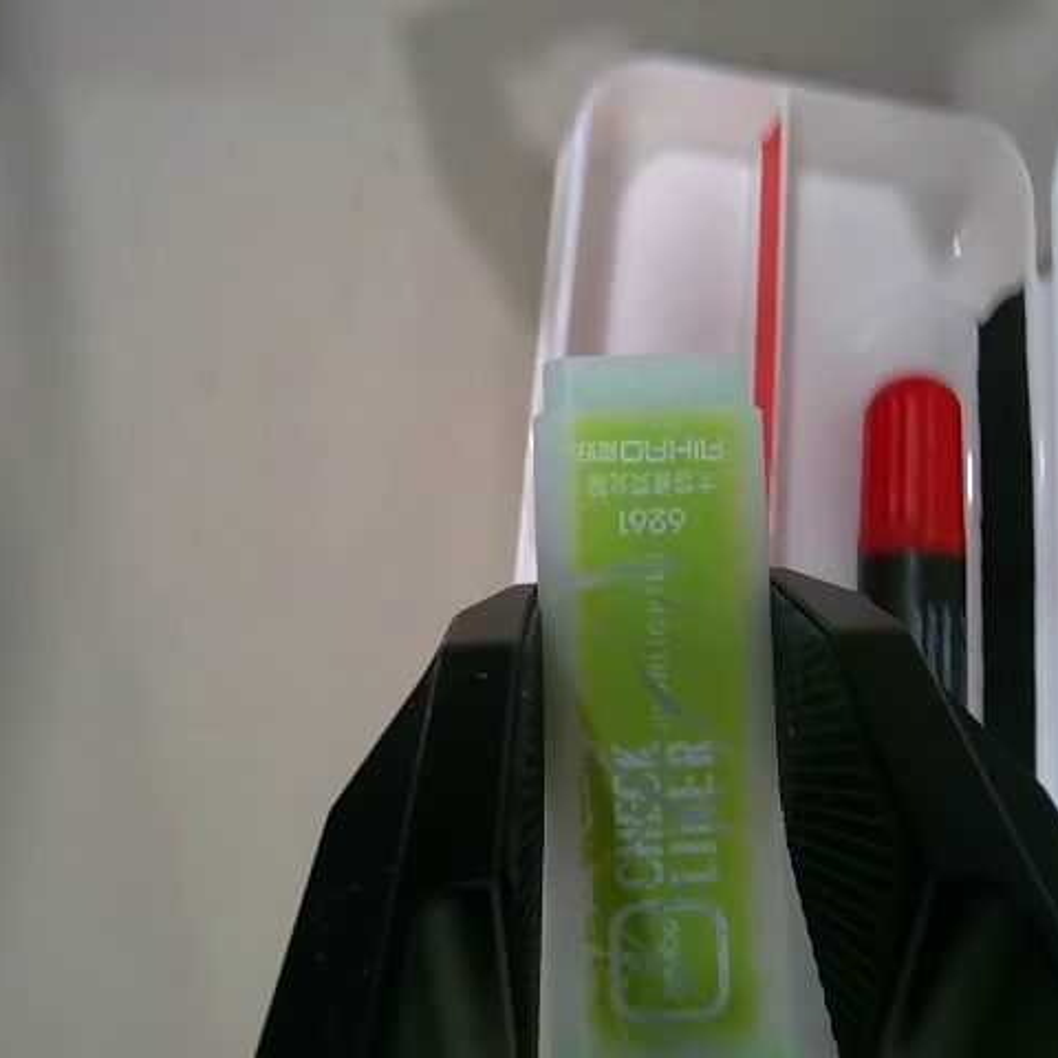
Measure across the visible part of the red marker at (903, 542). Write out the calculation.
Real size ~ 1.8 cm
Opposite edges: (860, 542), (964, 542)
Apparent size = 964 - 860 = 104 px
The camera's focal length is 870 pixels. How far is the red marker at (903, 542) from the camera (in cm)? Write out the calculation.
Depth = focal length * real size / apparent size = 870 * 1.8 / 104 = 15.1 cm
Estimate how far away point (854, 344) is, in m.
0.177
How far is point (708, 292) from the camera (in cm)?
17.5
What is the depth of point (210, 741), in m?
0.150
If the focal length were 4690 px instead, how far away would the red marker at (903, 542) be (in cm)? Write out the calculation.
Depth = focal length * real size / apparent size = 4690 * 1.8 / 104 = 81.2 cm
